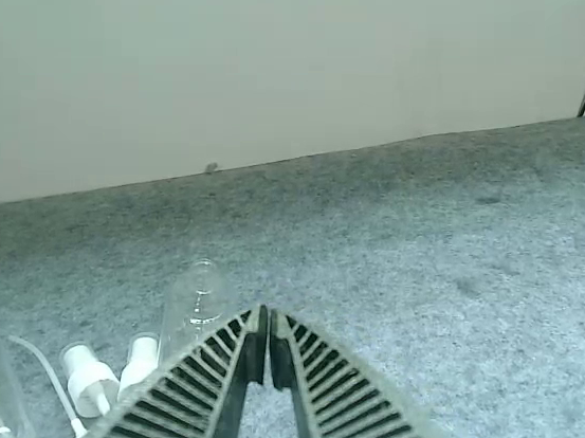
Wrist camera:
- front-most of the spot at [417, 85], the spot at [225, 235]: spot at [225, 235]
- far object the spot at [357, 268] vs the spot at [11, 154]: spot at [11, 154]
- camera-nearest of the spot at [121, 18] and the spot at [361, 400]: spot at [361, 400]
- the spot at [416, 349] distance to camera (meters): 0.26
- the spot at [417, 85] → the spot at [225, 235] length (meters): 0.23
